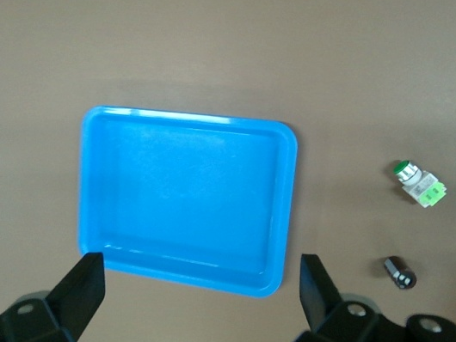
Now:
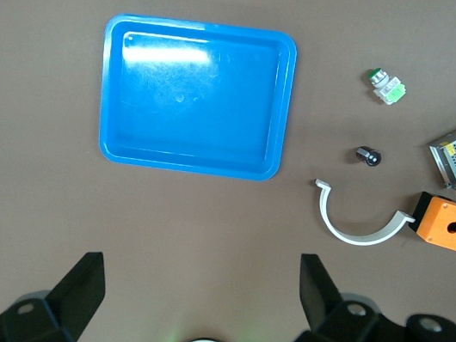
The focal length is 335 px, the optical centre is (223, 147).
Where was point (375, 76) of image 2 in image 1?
[403, 172]
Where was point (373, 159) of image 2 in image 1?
[406, 280]
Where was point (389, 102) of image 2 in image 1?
[424, 205]
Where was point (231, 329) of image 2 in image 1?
out of view
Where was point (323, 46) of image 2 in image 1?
[334, 134]
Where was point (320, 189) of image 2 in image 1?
hidden
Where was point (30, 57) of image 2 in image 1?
[14, 148]
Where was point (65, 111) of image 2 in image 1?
[47, 205]
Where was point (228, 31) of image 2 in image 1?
[214, 121]
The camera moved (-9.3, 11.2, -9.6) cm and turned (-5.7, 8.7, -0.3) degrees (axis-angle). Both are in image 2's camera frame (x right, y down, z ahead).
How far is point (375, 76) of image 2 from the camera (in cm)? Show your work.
Same point in image 1: (403, 172)
Lens distortion: small
Corrected for the turn = (403, 172) rotated by (5.7, -8.7, 0.3) degrees = (342, 139)
Shift in y = 139 − 76 = 63 px
Pixels from centre = 139 − 147 = -8 px
Depth = (focal length × move down − pixels from centre × move ahead) ÷ shift = (335 × 11.2 − (-8) × (-9.6)) ÷ 63 = (3752 − 76.8) ÷ 63 = 3675.2 ÷ 63 = 58.3 cm
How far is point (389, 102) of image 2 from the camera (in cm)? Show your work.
Same point in image 1: (424, 205)
Lens distortion: small
Corrected for the turn = (424, 205) rotated by (5.7, -8.7, 0.3) degrees = (358, 169)
Shift in y = 169 − 102 = 67 px
Pixels from centre = 169 − 147 = 22 px
Depth = (focal length × move down − pixels from centre × move ahead) ÷ shift = (335 × 11.2 − 22 × (-9.6)) ÷ 67 = (3752 − (-211.2)) ÷ 67 = 3963.2 ÷ 67 = 59.2 cm
